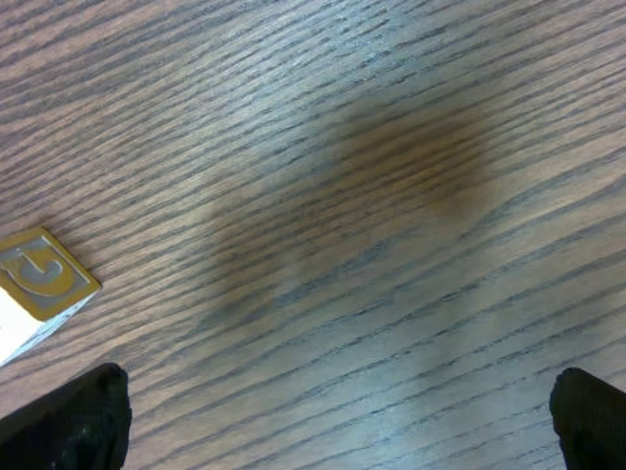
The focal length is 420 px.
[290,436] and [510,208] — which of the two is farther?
[290,436]

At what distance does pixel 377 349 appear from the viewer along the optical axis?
0.514 ft

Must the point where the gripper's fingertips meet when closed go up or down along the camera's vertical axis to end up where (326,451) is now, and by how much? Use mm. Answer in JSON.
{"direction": "down", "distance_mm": 52}

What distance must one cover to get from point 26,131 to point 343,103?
11.2 centimetres

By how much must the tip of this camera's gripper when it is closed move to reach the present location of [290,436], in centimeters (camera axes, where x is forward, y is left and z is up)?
(7.6, 1.7, -4.6)

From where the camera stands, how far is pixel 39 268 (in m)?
0.152

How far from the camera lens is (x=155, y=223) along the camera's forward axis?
0.158m

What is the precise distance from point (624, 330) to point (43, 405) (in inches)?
6.69

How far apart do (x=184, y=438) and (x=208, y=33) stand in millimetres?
152

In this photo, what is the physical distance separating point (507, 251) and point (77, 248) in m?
0.156

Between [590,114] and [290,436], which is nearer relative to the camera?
[590,114]

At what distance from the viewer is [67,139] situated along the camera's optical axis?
15.6cm

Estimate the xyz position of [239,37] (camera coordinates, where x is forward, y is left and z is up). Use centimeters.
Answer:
(13.9, 2.4, 6.4)

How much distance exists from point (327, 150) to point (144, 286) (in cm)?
8.6

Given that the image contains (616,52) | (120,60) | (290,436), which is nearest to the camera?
(616,52)

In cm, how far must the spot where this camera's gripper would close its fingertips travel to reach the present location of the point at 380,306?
6.1

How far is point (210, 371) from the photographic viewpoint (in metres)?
0.169

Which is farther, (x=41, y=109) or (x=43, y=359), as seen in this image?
(x=43, y=359)

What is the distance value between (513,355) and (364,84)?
11.0 centimetres

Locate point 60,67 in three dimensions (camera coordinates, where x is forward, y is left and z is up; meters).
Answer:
(0.150, 0.085, 0.057)

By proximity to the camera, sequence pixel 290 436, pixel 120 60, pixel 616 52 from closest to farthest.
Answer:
pixel 616 52 < pixel 120 60 < pixel 290 436

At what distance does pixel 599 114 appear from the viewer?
12.7 cm

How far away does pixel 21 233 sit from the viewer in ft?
0.548

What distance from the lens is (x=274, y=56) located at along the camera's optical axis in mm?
139

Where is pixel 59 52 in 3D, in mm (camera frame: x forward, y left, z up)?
(149, 85, 61)

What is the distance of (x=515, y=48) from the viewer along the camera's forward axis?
127mm

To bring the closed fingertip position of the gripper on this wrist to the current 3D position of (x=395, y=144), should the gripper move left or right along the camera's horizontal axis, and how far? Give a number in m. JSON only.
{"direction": "right", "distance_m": 0.019}
